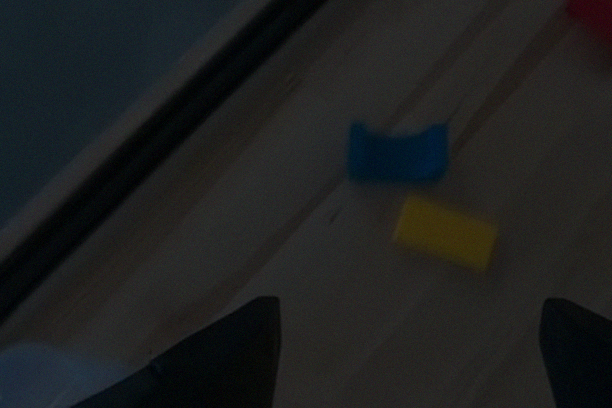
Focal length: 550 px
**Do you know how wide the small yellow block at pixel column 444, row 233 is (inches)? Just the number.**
1.4

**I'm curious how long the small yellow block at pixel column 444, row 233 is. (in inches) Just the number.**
2.5

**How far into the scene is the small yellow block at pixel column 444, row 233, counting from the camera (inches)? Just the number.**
13.4

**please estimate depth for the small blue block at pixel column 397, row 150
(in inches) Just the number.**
13.9

